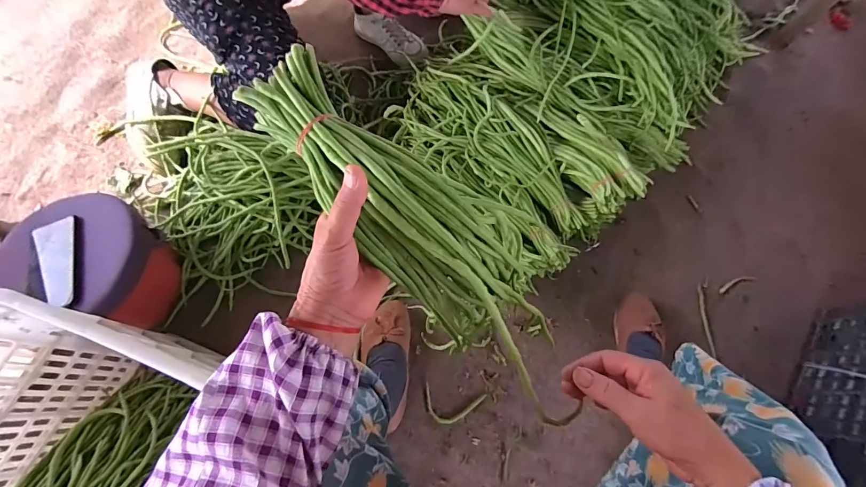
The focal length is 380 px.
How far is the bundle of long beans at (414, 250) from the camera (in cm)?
35.9
